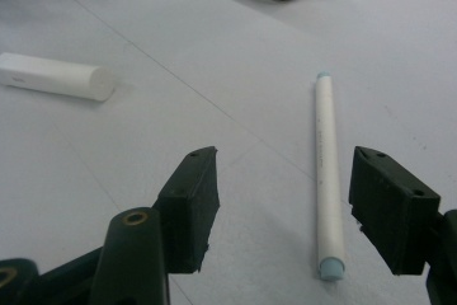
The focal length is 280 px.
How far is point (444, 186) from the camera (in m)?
0.164
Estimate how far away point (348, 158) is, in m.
0.176
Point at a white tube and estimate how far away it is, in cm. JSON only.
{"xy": [51, 75], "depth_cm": 19.5}
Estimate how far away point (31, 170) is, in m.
0.171
